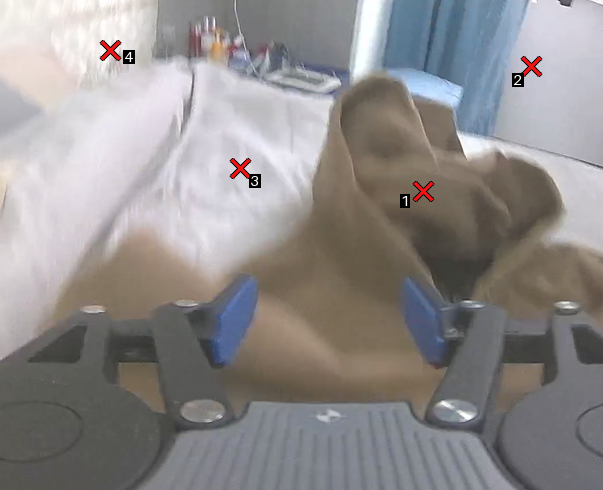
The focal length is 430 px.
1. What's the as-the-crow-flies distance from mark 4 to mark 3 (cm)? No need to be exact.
52 cm
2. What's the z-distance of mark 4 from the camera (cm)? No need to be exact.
79 cm
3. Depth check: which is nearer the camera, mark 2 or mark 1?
mark 1
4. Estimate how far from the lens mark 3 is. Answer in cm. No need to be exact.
53 cm
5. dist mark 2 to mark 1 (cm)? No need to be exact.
191 cm
